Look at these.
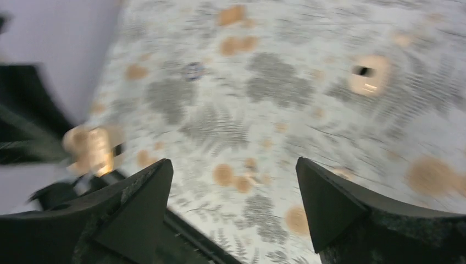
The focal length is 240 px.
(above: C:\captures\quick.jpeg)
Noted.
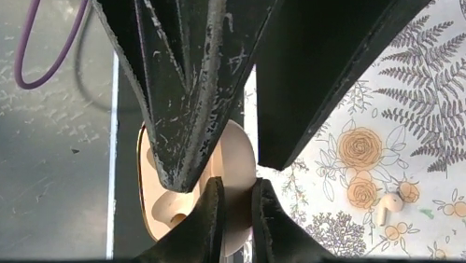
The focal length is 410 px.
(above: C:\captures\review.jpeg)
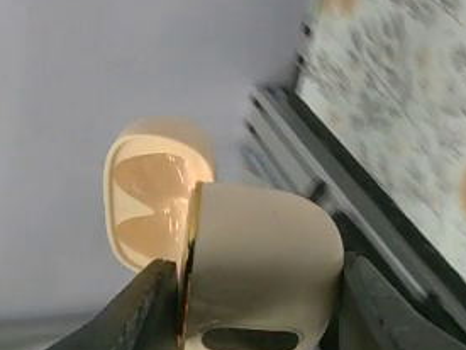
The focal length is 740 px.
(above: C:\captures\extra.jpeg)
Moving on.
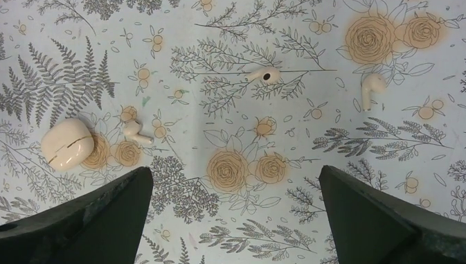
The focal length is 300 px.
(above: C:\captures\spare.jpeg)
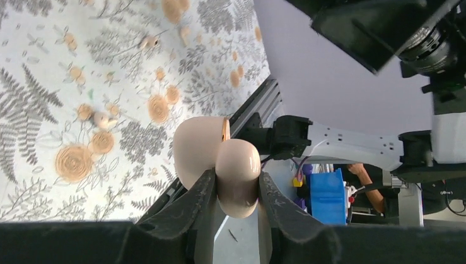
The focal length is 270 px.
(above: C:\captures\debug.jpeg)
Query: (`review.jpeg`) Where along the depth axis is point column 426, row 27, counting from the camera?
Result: 0.364 m or so.
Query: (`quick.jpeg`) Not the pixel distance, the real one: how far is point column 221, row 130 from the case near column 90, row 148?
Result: The distance is about 0.224 m.
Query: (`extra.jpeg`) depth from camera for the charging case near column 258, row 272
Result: The charging case near column 258, row 272 sits about 0.127 m away.
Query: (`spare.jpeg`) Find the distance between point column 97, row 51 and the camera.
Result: 0.313 m from the camera.
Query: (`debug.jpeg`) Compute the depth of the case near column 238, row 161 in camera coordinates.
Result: Roughly 0.124 m.
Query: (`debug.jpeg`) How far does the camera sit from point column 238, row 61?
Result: Point column 238, row 61 sits about 0.651 m away.
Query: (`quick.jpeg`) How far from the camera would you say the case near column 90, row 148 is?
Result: Somewhere near 0.250 m.
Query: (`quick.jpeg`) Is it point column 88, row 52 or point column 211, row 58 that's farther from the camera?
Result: Point column 88, row 52 is more distant.
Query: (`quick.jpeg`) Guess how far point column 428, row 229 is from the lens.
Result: It's roughly 0.048 m from the lens.
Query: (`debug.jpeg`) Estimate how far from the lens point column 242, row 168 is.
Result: 0.124 m.
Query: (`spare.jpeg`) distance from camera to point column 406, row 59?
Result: Looks like 0.249 m.
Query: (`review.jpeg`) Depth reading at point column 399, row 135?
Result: Roughly 0.361 m.
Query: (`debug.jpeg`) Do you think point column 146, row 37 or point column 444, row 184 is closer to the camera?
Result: Point column 146, row 37 is nearer.
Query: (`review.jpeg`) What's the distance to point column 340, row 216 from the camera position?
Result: Estimated at 0.371 m.
